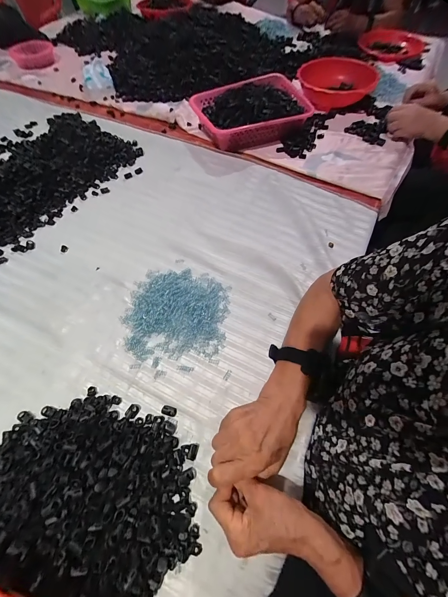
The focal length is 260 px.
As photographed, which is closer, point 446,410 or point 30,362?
point 446,410

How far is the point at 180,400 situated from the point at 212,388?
5.0 cm

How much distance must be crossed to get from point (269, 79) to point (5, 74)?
1.007 m

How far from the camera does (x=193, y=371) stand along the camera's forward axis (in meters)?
0.417

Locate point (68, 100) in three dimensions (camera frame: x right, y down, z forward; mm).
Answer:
(-517, -659, 872)

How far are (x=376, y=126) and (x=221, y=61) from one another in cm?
55.4

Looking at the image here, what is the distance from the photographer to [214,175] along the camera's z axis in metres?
0.689

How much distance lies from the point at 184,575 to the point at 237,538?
0.109m

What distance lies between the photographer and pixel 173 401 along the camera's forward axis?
0.394 metres

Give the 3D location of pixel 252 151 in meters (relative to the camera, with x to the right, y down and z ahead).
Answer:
(0.082, -0.417, 0.740)

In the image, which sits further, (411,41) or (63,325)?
(411,41)

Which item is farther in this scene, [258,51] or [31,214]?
[258,51]

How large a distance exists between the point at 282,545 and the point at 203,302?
33.3cm

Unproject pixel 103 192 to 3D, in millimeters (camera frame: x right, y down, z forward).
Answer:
(-294, -259, 638)

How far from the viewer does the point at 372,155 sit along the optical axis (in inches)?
29.52

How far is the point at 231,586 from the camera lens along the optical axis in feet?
0.965

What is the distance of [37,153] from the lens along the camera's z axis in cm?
67.7

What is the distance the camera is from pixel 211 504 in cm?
28.5

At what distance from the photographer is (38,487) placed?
309 mm

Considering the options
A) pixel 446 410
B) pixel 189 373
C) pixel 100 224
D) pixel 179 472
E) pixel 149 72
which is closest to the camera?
pixel 446 410

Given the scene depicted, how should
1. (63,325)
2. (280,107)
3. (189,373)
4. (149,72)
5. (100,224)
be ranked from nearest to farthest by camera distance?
(189,373), (63,325), (100,224), (280,107), (149,72)

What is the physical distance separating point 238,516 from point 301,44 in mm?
1687

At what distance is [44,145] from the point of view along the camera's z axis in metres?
0.692
